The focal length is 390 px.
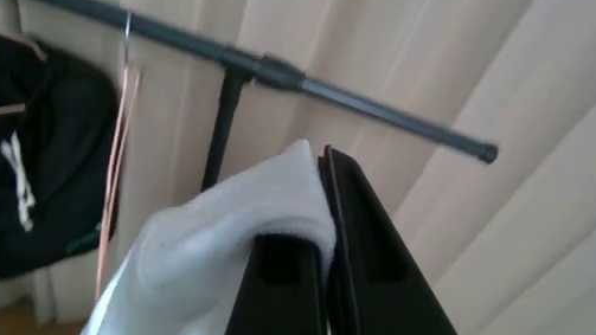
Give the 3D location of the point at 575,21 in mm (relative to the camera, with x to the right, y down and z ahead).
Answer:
(376, -198, 533)

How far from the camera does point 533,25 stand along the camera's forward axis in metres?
0.540

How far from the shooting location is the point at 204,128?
69.8 cm

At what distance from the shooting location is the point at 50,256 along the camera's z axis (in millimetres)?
761

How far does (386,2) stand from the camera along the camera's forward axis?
1.820ft

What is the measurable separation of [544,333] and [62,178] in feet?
3.805

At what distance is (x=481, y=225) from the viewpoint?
79.5 centimetres

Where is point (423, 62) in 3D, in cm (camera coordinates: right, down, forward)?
(19.2, -16.0, 59.6)

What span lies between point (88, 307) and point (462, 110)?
1.195m

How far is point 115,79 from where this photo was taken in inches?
26.15

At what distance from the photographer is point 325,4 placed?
579 mm

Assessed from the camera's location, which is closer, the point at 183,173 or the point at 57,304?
the point at 183,173

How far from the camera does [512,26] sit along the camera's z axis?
54.4 centimetres

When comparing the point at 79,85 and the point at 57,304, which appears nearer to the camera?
the point at 79,85

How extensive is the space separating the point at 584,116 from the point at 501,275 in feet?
1.382

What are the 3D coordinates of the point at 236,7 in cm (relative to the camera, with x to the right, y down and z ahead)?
(-9.3, -24.0, 58.5)

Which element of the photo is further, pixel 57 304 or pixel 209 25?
pixel 57 304

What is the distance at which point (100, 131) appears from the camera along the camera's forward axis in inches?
26.84

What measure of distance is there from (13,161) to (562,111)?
2.777ft

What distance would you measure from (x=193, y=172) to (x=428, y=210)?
0.480 meters

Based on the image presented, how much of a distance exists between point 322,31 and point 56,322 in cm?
124.6
